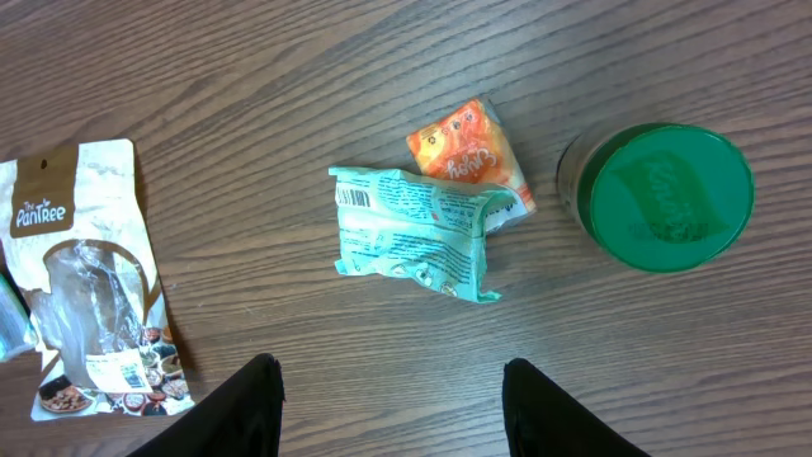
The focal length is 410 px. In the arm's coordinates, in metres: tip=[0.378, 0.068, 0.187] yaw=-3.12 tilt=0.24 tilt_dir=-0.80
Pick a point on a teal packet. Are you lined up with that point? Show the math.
Teal packet: pixel (412, 231)
Where the gripper would land: (446, 222)
Error right in the image ≈ -0.020 m
Error up in the image ≈ -0.010 m
Image right, in the arm's axes = (cos(yaw), sin(yaw)) = (cos(-3.12), sin(-3.12)) = (-1.000, -0.022)
Image up, in the arm's axes = (-sin(yaw), cos(yaw)) = (0.022, -1.000)
Move = error right * image right + error up * image up = -0.020 * (-1.000, -0.022) + (-0.010) * (0.022, -1.000) = (0.020, 0.010) m
Target = tip + move = (0.378, 0.068) + (0.020, 0.010) = (0.398, 0.078) m
Distance to move = sqrt(0.020^2 + 0.010^2) = 0.022 m
Lined up (within 0.02 m)? 0.022 >= 0.02, so no
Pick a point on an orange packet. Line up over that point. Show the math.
Orange packet: pixel (463, 151)
Where the gripper would land: (446, 222)
Error right in the image ≈ 0.008 m
Error up in the image ≈ 0.039 m
Image right, in the arm's axes = (cos(yaw), sin(yaw)) = (cos(-3.12), sin(-3.12)) = (-1.000, -0.022)
Image up, in the arm's axes = (-sin(yaw), cos(yaw)) = (0.022, -1.000)
Move = error right * image right + error up * image up = 0.008 * (-1.000, -0.022) + 0.039 * (0.022, -1.000) = (-0.007, -0.039) m
Target = tip + move = (0.378, 0.068) + (-0.007, -0.039) = (0.371, 0.029) m
Distance to move = sqrt((-0.007)^2 + (-0.039)^2) = 0.040 m
Lined up before moving (within 0.02 m)? 0.040 >= 0.02, so no
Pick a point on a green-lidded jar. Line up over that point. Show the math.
Green-lidded jar: pixel (657, 194)
Where the gripper would land: (446, 222)
Error right in the image ≈ 0.094 m
Error up in the image ≈ 0.026 m
Image right, in the arm's axes = (cos(yaw), sin(yaw)) = (cos(-3.12), sin(-3.12)) = (-1.000, -0.022)
Image up, in the arm's axes = (-sin(yaw), cos(yaw)) = (0.022, -1.000)
Move = error right * image right + error up * image up = 0.094 * (-1.000, -0.022) + 0.026 * (0.022, -1.000) = (-0.093, -0.028) m
Target = tip + move = (0.378, 0.068) + (-0.093, -0.028) = (0.285, 0.040) m
Distance to move = sqrt((-0.093)^2 + (-0.028)^2) = 0.097 m
Lined up before moving (within 0.02 m)? 0.097 >= 0.02, so no
